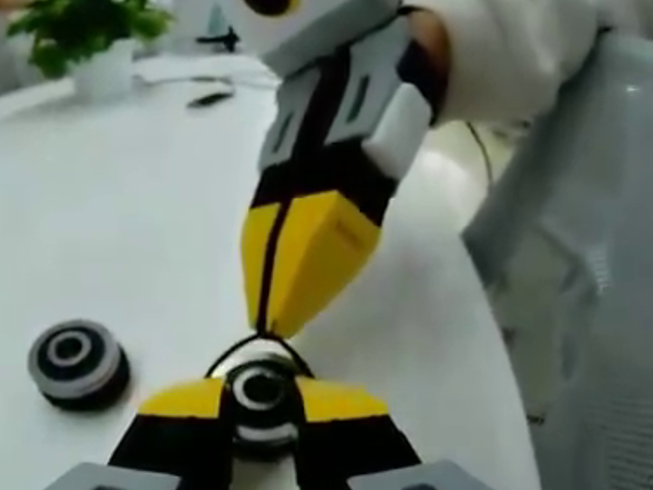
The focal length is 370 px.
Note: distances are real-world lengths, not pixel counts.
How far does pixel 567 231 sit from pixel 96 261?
0.306 meters

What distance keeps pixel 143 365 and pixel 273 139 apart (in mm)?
120

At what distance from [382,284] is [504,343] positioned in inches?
3.17

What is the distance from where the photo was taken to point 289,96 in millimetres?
173

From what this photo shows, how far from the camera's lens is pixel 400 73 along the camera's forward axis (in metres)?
0.124

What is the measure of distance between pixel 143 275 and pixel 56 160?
26.5 cm

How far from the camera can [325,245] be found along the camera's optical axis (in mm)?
114

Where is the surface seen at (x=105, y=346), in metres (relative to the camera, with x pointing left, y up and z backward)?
(0.088, -0.044, -0.127)

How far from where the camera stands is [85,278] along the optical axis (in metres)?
0.183

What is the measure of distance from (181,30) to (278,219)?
490.1 cm

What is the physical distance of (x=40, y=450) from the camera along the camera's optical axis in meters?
0.094

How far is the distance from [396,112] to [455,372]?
121 millimetres

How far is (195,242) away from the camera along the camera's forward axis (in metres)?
0.231

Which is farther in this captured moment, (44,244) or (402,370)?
(44,244)

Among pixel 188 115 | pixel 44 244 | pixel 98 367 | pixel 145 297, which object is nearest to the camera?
pixel 98 367

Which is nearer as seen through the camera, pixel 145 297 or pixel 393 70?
pixel 393 70

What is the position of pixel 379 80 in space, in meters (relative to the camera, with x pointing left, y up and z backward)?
(-0.022, 0.060, -0.127)

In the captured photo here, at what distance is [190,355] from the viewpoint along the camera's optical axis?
0.155 metres

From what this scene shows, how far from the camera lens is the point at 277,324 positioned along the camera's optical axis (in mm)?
114

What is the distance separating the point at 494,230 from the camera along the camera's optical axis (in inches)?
10.45

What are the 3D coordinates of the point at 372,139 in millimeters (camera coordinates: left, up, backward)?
(-16, 34, -117)

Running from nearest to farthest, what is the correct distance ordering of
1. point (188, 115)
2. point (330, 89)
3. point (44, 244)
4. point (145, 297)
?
point (330, 89) → point (145, 297) → point (44, 244) → point (188, 115)

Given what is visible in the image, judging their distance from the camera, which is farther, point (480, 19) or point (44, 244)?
point (44, 244)
